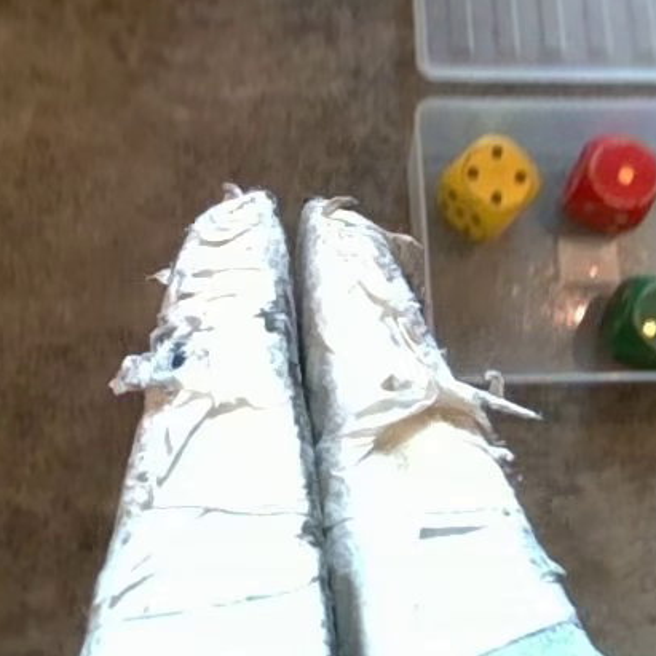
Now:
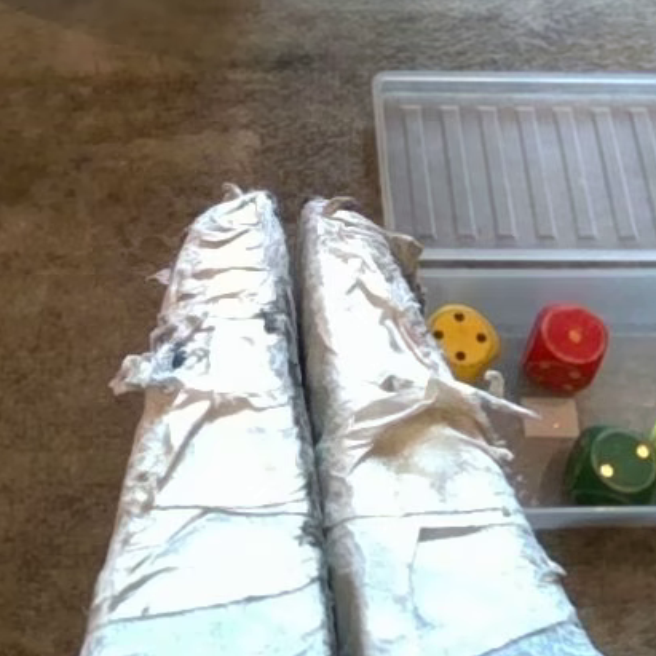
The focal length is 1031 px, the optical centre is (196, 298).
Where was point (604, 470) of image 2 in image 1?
[646, 327]
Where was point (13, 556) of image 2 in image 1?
[5, 410]
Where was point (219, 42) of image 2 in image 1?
out of view
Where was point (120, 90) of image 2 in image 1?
out of view
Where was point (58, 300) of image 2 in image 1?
[46, 126]
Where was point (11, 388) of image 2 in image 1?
out of view
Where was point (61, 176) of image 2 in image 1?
out of view
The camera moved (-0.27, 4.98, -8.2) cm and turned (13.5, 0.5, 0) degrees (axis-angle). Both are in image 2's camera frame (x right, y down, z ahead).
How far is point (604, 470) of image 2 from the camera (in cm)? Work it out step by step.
In image 1: (646, 327)
Lens distortion: small
With the camera's turn undone = (646, 327) rotated by (-13.5, -0.5, 0) degrees = (651, 576)
Parallax in y = 576 − 470 = 106 px
Pixels from centre = 576 − 298 = 278 px
Depth = (focal length × move down − pixels from centre × move ahead) / parallax = (1031 × 4.98 − 278 × (-8.2)) / 106 = (5134.38 − (-2279.6)) / 106 = 7413.98 / 106 = 69.9 cm
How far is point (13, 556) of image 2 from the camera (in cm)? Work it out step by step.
In image 1: (5, 410)
Lens distortion: small
With the camera's turn undone = (5, 410) rotated by (-13.5, -0.5, 0) degrees = (-15, 668)
Parallax in y = 668 − 556 = 112 px
Pixels from centre = 668 − 298 = 370 px
Depth = (focal length × move down − pixels from centre × move ahead) / parallax = (1031 × 4.98 − 370 × (-8.2)) / 112 = (5134.38 − (-3034)) / 112 = 8168.38 / 112 = 72.9 cm
